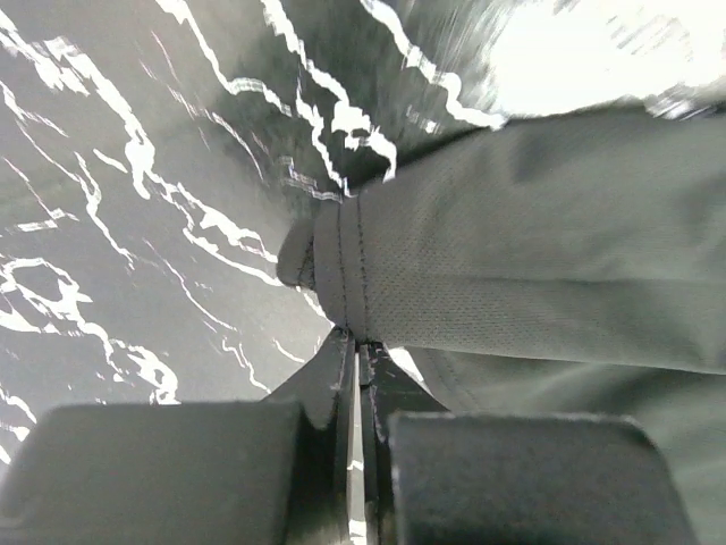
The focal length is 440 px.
The camera is separated from point (x=638, y=204) by 14.9 centimeters.
The estimated depth of point (x=625, y=427) from the camera is 3.5 centimeters.
Point (x=500, y=270) is farther from the camera than point (x=572, y=437) by 11.8 centimeters.
Between point (x=323, y=66) and point (x=267, y=232), the one more in the foreground is point (x=323, y=66).
In this image, the depth of point (x=187, y=161) is roughly 16.6 centimeters.
